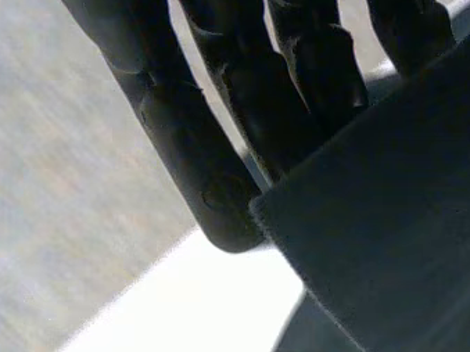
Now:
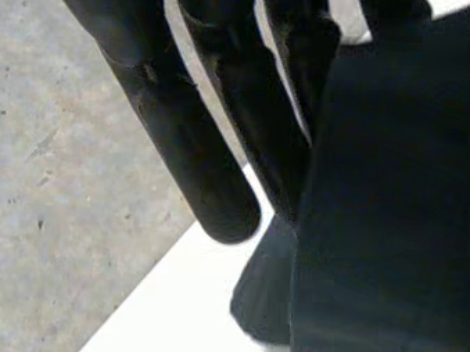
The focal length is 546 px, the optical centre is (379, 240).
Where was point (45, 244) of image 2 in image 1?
[159, 168]
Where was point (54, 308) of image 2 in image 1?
[161, 214]
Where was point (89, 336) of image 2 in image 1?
[182, 238]
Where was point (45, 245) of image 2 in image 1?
[159, 169]
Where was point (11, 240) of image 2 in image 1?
[137, 162]
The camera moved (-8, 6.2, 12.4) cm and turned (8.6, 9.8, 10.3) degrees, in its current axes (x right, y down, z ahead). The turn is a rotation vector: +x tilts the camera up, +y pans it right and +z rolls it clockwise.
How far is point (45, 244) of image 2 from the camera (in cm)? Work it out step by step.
Same point in image 1: (159, 168)
Lens distortion: small
With the camera's turn undone = (159, 168) rotated by (-8.6, -9.8, -10.3) degrees = (40, 300)
Parallax in y = 300 - 244 = 56 px
Pixels from centre = 300 - 240 = 60 px
Depth = (focal length × move down - pixels from centre × move ahead) / parallax = (546 × 6.2 - 60 × 12.4) / 56 = (3385.2 - 744) / 56 = 2641.2 / 56 = 47.2 cm
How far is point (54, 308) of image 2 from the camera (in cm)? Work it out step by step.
Same point in image 1: (161, 214)
Lens distortion: small
With the camera's turn undone = (161, 214) rotated by (-8.6, -9.8, -10.3) degrees = (47, 350)
Parallax in y = 350 - 308 = 42 px
Pixels from centre = 350 - 240 = 110 px
Depth = (focal length × move down - pixels from centre × move ahead) / parallax = (546 × 6.2 - 110 × 12.4) / 42 = (3385.2 - 1364) / 42 = 2021.2 / 42 = 48.1 cm
